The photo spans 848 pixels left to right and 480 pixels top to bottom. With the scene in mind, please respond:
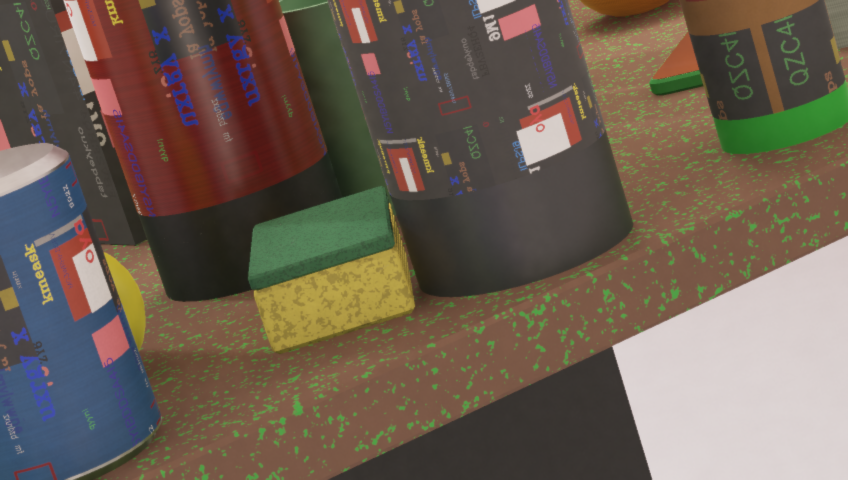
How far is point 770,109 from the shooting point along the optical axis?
95.5cm

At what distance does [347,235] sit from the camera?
90.0 centimetres

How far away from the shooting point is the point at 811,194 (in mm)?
909

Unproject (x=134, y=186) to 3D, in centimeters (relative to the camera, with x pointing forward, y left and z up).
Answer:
(101.4, 12.5, 2.3)

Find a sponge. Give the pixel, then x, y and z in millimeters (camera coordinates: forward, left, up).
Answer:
(329, 270), at (885, 36, -12)

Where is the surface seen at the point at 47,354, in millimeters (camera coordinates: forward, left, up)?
(797, 128, -39)

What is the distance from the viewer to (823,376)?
2.624 metres

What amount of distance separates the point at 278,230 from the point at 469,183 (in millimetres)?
105

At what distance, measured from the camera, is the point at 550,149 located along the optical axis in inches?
34.43

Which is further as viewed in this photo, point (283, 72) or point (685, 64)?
point (685, 64)

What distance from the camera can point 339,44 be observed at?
3.393 feet

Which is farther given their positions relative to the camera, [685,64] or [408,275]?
[685,64]

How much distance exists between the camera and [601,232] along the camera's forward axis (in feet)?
2.919

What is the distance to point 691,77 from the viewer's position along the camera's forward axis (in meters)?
1.114

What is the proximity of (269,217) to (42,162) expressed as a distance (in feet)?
0.681

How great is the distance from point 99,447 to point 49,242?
0.241 feet

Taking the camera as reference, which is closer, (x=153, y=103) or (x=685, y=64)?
(x=153, y=103)

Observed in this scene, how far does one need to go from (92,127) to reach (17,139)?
85mm
